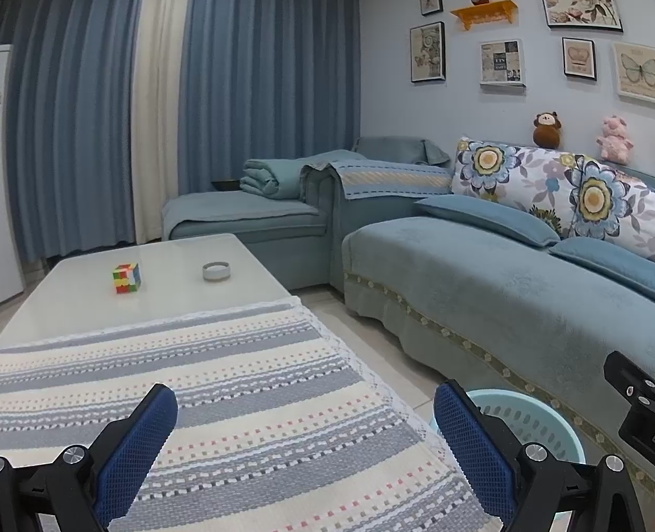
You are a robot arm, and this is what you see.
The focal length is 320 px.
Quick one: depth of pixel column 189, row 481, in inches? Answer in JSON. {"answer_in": 9.3}
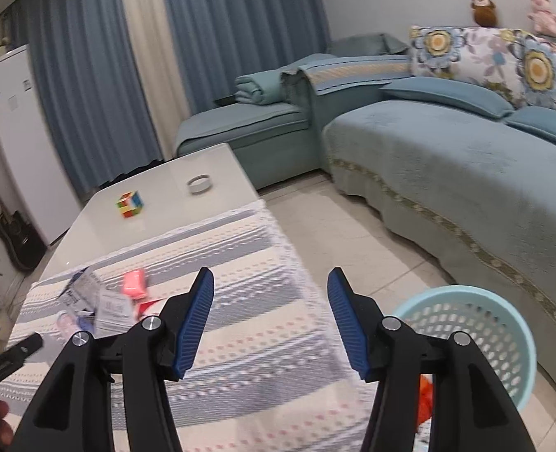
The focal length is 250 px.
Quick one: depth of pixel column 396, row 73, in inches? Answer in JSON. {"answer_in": 41.5}
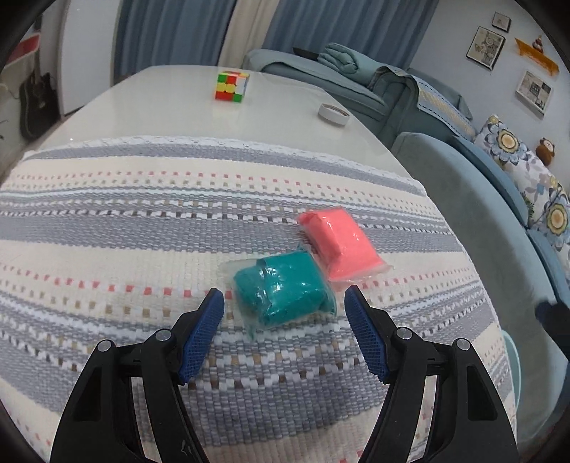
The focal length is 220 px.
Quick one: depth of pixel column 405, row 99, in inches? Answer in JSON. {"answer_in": 32.5}
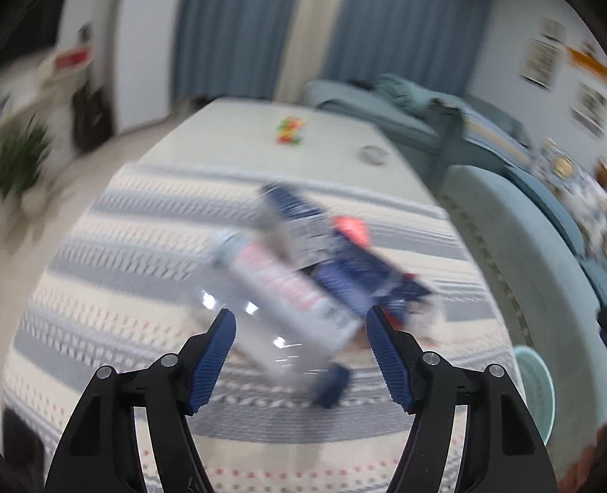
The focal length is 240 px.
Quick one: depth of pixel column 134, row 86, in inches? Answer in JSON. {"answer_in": 44.4}
